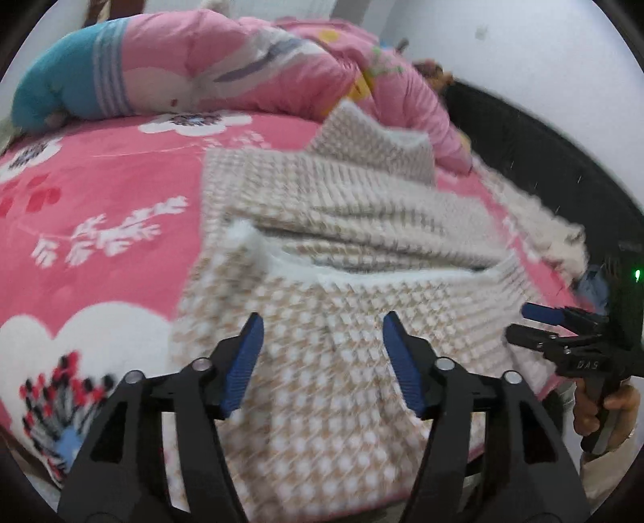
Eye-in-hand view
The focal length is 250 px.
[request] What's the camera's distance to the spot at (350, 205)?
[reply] About 0.245 m.
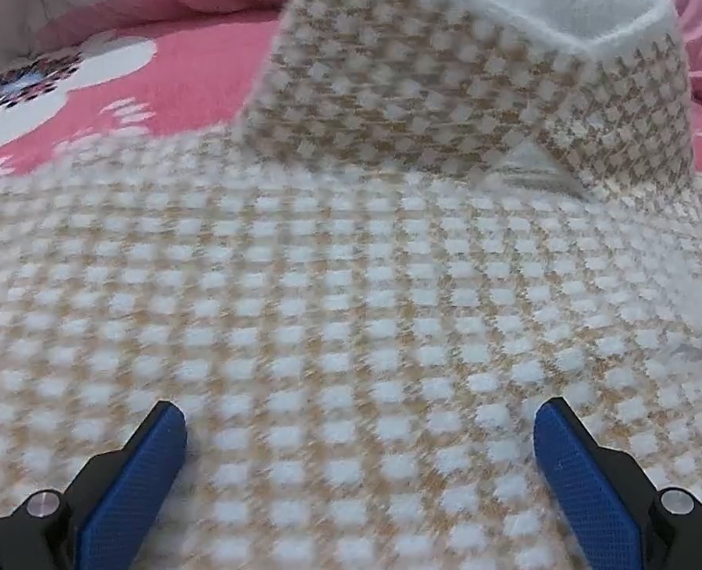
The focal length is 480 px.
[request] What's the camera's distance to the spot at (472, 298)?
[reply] About 0.149 m.
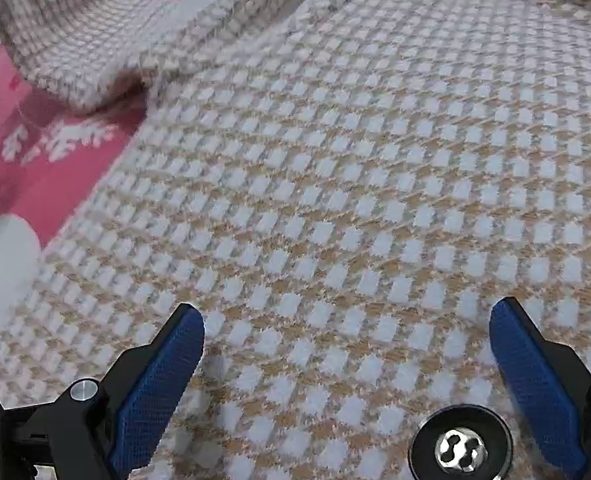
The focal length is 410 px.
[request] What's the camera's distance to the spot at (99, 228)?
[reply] About 0.174 m.
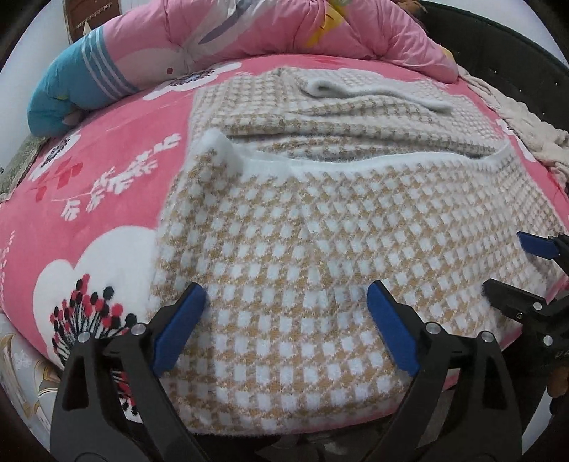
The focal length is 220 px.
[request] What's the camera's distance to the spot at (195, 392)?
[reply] About 0.079 m.
